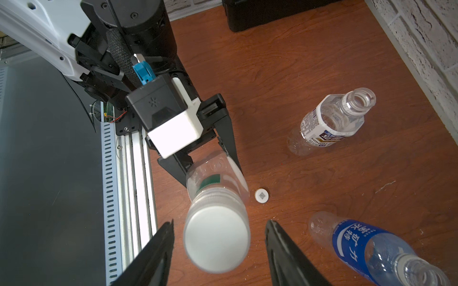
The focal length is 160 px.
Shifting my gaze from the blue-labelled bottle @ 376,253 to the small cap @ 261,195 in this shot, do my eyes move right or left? left
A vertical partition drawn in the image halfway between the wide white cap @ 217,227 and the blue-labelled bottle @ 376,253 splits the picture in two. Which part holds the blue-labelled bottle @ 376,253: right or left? right
